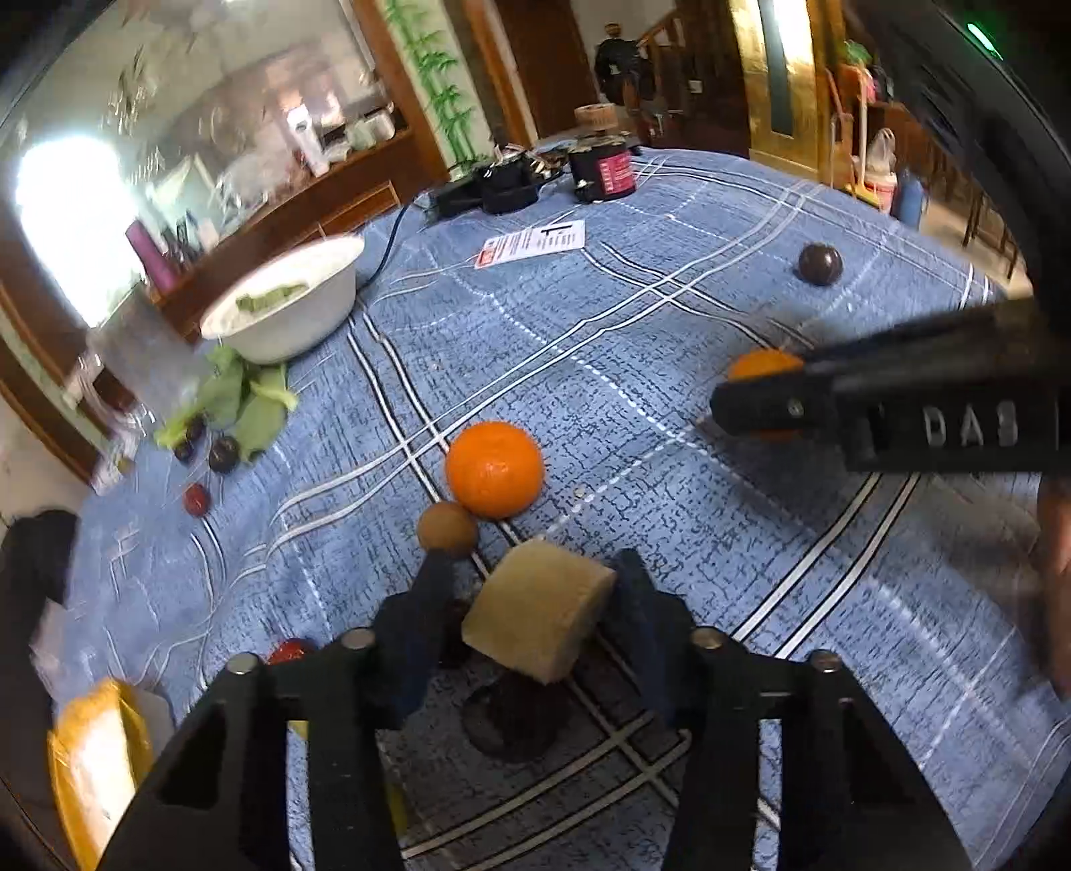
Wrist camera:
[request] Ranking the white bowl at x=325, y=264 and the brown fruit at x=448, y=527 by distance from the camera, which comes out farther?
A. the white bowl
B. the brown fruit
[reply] A. the white bowl
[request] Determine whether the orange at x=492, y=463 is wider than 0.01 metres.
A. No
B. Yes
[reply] B. Yes
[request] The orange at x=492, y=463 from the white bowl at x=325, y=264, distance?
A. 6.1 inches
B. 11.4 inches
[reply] B. 11.4 inches
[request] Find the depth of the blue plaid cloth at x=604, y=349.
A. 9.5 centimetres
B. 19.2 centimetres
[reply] B. 19.2 centimetres
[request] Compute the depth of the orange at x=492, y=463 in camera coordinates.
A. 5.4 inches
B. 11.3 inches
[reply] A. 5.4 inches
